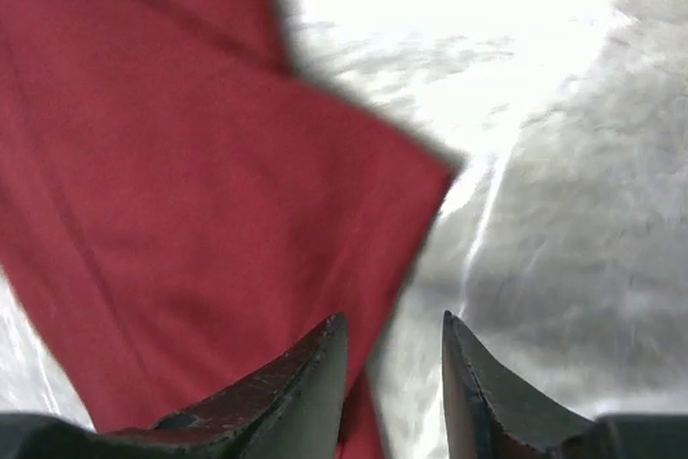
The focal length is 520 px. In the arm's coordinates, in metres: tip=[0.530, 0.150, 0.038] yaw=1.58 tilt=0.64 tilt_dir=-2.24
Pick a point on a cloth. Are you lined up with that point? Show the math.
Cloth: at (184, 204)
Where the gripper would land, going straight down: (416, 303)
Offset right in the picture ≈ -0.099 m
Offset up in the picture ≈ 0.015 m
Picture right, in the arm's axes = (cos(yaw), sin(yaw)) = (cos(1.58), sin(1.58)) = (-0.009, 1.000)
Picture up, in the arm's axes = (-sin(yaw), cos(yaw)) = (-1.000, -0.009)
Move = offset right × picture right + offset up × picture up = -0.099 × (-0.009, 1.000) + 0.015 × (-1.000, -0.009) = (-0.014, -0.099) m
New position = tip + move = (0.530, 0.150) + (-0.014, -0.099) = (0.516, 0.051) m
Length of the move = √((-0.014)² + (-0.099)²) = 0.100 m
Lined up (within 0.02 m)? 0.100 ≥ 0.02, so no
